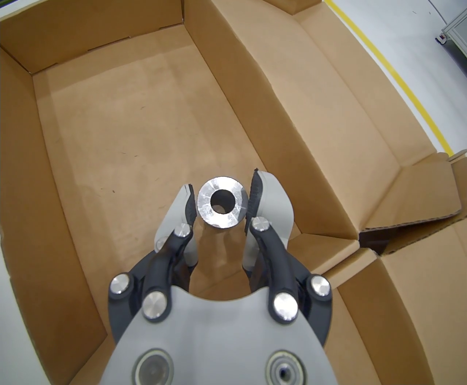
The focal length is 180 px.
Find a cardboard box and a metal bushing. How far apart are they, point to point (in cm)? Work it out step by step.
Cardboard box: at (104, 132), depth ≈ 18.4 cm
Metal bushing: at (223, 199), depth ≈ 13.8 cm
Offset across the image ≈ 14.5 cm
Depth offset = 18.4 - 13.8 = 4.6 cm
Total distance = √(offset across the image² + depth offset²) = √(14.5² + 4.6²) = 15.2 cm
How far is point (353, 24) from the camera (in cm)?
124.8
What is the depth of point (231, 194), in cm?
12.6
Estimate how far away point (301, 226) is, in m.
0.173
